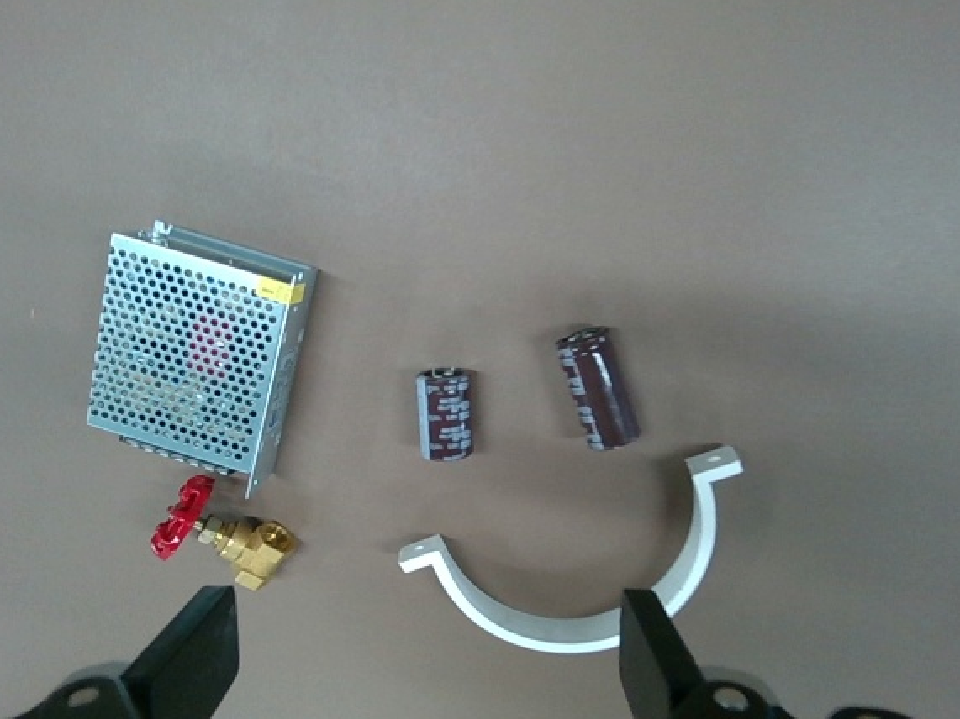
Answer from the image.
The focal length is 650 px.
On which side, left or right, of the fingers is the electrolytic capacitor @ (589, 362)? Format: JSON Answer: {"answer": "right"}
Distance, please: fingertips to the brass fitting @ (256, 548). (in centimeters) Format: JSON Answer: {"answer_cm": 25.1}
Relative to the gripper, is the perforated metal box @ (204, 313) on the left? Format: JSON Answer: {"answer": true}
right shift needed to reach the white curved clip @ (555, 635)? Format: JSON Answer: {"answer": true}
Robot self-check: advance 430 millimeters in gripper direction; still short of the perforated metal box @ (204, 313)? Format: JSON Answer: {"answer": false}
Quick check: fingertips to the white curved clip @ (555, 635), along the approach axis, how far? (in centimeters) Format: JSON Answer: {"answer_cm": 21.4}
